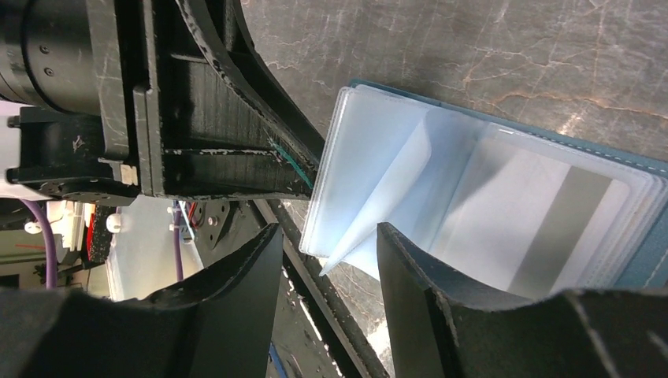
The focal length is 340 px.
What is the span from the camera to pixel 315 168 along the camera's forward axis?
0.166 meters

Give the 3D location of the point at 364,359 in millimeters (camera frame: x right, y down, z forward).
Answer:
(20, 106, 213)

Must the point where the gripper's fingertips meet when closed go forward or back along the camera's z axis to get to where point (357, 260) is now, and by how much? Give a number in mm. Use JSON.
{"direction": "forward", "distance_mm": 40}

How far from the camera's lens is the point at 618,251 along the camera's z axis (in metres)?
0.119

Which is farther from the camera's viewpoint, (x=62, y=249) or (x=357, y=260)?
(x=62, y=249)

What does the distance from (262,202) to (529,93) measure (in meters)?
0.222

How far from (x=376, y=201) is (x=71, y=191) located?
0.905 feet

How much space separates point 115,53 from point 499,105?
0.159 metres

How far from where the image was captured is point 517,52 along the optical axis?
0.145 meters

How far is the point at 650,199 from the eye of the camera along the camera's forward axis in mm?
114

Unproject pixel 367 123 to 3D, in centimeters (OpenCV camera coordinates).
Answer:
(1.8, -3.4, 17.3)

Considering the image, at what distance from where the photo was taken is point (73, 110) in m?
0.157

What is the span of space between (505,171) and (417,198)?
0.041 meters

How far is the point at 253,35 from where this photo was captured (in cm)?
31.4

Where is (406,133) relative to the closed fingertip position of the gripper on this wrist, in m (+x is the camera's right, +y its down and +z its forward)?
(0.037, -0.045, 0.018)

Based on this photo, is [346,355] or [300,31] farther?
[300,31]

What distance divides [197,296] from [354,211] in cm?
11.0

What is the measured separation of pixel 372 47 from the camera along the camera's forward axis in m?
0.206

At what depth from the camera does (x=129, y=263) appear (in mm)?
638

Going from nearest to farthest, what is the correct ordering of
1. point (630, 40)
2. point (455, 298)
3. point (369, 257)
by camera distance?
1. point (455, 298)
2. point (630, 40)
3. point (369, 257)

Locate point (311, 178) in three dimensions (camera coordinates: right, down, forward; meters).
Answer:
(-0.010, -0.006, 0.167)

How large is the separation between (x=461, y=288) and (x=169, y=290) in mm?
66

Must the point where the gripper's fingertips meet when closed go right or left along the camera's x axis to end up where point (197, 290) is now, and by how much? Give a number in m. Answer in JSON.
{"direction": "left", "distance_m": 0.029}

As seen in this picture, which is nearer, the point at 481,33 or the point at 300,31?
the point at 481,33

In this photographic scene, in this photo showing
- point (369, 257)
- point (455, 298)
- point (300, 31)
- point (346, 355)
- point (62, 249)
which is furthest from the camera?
point (62, 249)

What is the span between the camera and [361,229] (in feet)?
0.564

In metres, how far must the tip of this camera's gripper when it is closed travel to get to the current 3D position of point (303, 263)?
0.118
